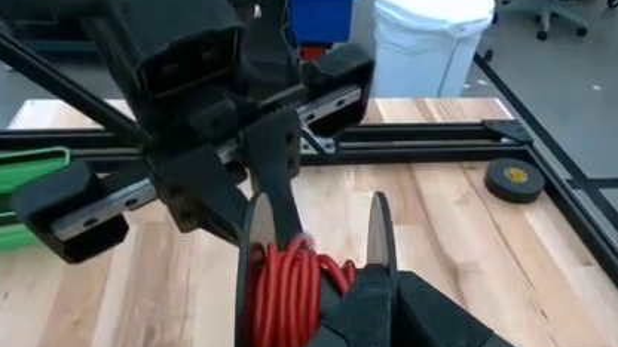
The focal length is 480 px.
Operator: Which is farther away in this picture, the spot at pixel (73, 166) or the spot at pixel (343, 242)?
Robot: spot at pixel (343, 242)
Operator: What's the z-distance of the spot at pixel (544, 54) from the camera (cm)? Number only.
Robot: 304.3
Operator: Locate a small black reel and estimate the distance from the camera (cm).
Robot: (294, 292), 11.5 centimeters
